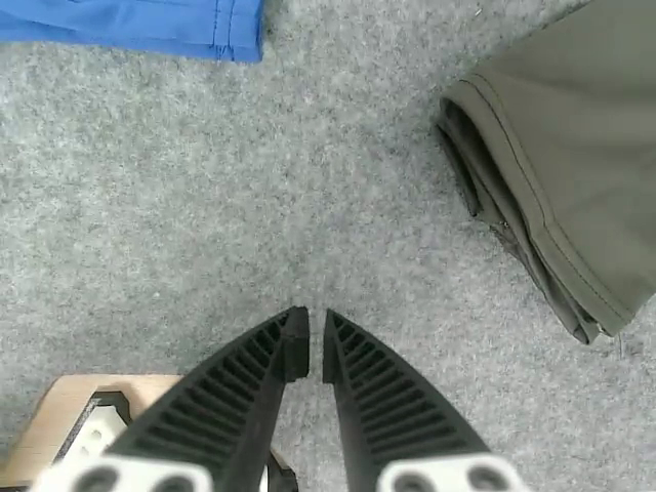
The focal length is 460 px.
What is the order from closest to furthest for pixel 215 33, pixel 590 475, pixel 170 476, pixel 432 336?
1. pixel 170 476
2. pixel 215 33
3. pixel 432 336
4. pixel 590 475

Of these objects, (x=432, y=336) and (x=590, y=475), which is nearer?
(x=432, y=336)

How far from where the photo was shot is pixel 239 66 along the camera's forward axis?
223mm

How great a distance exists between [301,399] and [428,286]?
0.308 ft

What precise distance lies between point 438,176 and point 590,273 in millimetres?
93

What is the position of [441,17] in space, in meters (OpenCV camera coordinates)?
(0.052, -0.115, 0.234)

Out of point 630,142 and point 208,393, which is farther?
point 630,142

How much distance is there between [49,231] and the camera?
22.1cm

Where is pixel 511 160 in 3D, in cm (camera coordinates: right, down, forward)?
(8.3, -4.1, 22.1)

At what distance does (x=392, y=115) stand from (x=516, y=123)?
60 millimetres

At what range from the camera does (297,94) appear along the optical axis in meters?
0.229

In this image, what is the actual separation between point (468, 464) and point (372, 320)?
0.180 meters

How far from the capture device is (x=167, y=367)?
0.237 metres

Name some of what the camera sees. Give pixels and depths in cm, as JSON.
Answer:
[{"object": "folded olive garment", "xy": [575, 154], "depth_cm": 23.4}]

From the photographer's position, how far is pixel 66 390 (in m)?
0.235

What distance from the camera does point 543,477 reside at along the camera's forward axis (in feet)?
0.959

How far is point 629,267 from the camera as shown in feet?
0.805

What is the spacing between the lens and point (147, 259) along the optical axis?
22.8cm
